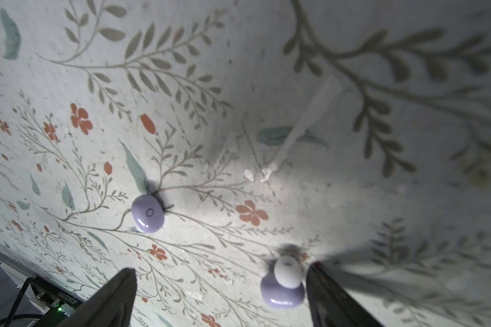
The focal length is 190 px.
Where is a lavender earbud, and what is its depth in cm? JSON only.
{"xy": [146, 209], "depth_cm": 10.4}
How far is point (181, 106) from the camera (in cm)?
8.1
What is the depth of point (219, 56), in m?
0.067
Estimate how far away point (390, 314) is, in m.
0.088
